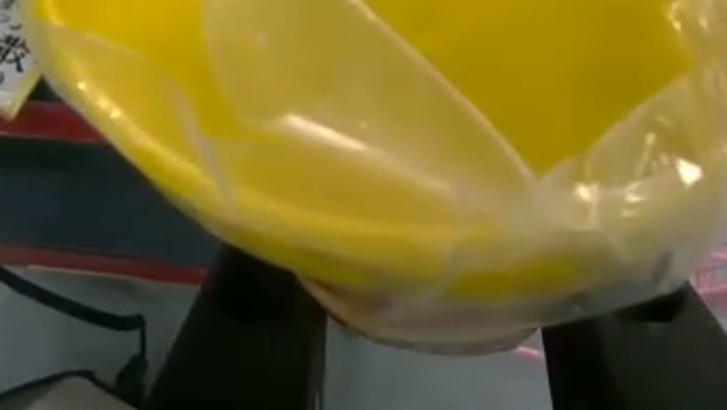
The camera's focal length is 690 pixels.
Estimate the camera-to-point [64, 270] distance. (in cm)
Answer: 106.6 centimetres
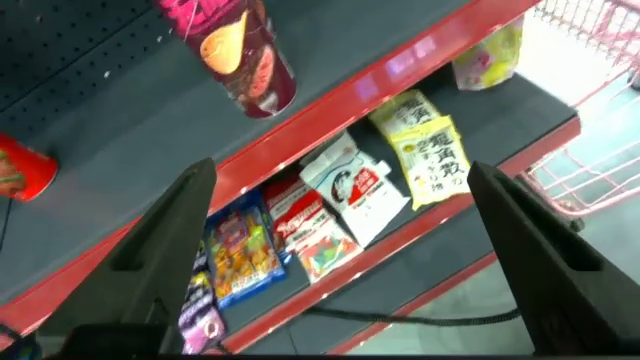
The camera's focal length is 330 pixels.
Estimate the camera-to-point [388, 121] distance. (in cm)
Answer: 77.3 centimetres
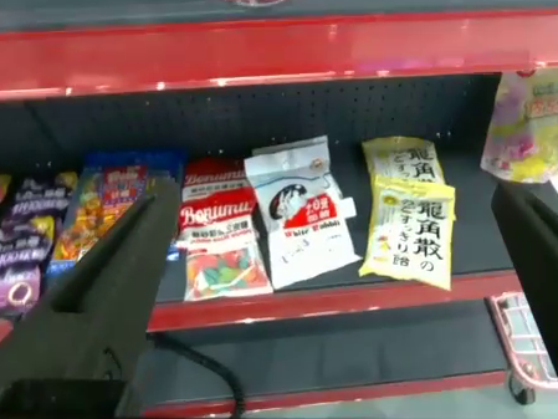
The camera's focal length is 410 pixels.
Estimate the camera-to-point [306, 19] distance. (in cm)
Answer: 26.4 centimetres
